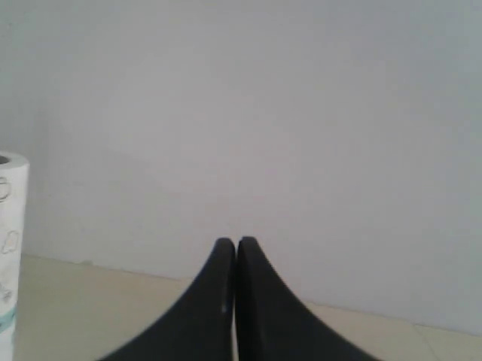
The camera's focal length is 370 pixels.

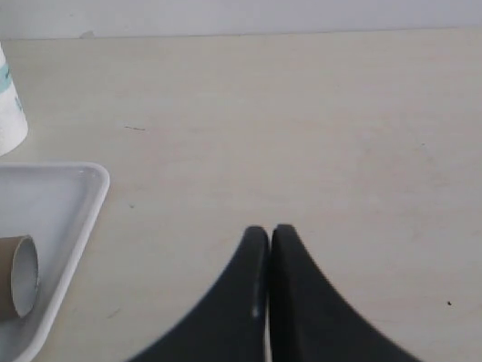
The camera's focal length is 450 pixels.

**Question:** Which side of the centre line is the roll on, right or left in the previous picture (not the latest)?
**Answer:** left

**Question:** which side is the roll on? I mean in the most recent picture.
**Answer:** left

